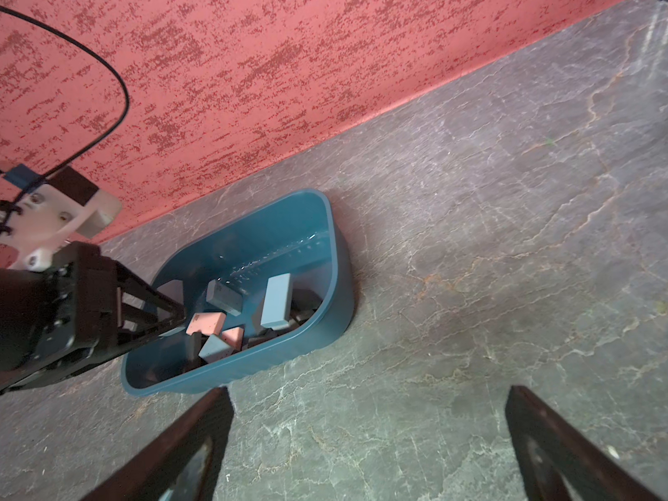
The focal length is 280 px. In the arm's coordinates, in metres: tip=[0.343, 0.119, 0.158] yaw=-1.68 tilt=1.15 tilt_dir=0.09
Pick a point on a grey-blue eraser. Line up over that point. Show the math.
Grey-blue eraser: pixel (279, 284)
Going straight down, the gripper lands at: (450, 442)
Offset right in the image ≈ -0.130 m
Offset up in the image ≈ 0.116 m
Image right, in the arm's axes = (cos(yaw), sin(yaw)) = (cos(-1.68), sin(-1.68)) = (-0.109, -0.994)
Image up, in the arm's axes = (-sin(yaw), cos(yaw)) = (0.994, -0.109)
Move = offset right · image right + offset up · image up = -0.130 · (-0.109, -0.994) + 0.116 · (0.994, -0.109) = (0.129, 0.117) m
Target = tip + move = (0.343, 0.119) + (0.129, 0.117) = (0.472, 0.236) m
Distance to move = √(0.129² + 0.117²) = 0.174 m
Lined up already (within 0.02 m)? 0.174 ≥ 0.02, so no
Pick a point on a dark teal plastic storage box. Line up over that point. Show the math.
Dark teal plastic storage box: pixel (287, 237)
Going straight down, the gripper lands at: (450, 442)
Offset right in the image ≈ -0.166 m
Offset up in the image ≈ 0.207 m
Image right, in the arm's axes = (cos(yaw), sin(yaw)) = (cos(-1.68), sin(-1.68)) = (-0.109, -0.994)
Image up, in the arm's axes = (-sin(yaw), cos(yaw)) = (0.994, -0.109)
Move = offset right · image right + offset up · image up = -0.166 · (-0.109, -0.994) + 0.207 · (0.994, -0.109) = (0.224, 0.142) m
Target = tip + move = (0.343, 0.119) + (0.224, 0.142) = (0.567, 0.261) m
Distance to move = √(0.224² + 0.142²) = 0.265 m
Lined up already (within 0.02 m)? 0.265 ≥ 0.02, so no
